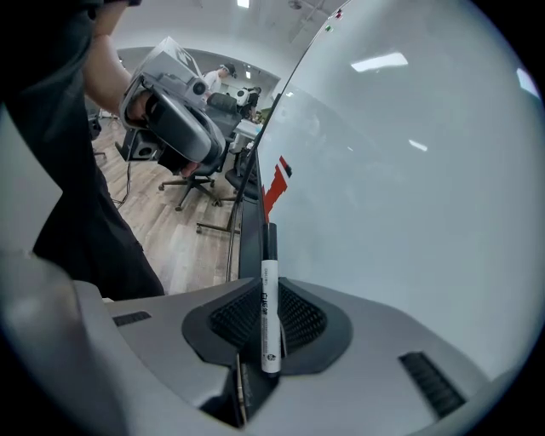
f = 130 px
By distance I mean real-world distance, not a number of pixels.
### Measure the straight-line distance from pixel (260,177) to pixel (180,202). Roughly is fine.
108 cm

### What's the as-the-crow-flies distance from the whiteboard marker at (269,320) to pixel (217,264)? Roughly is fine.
95 cm

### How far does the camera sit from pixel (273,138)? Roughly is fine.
39 cm

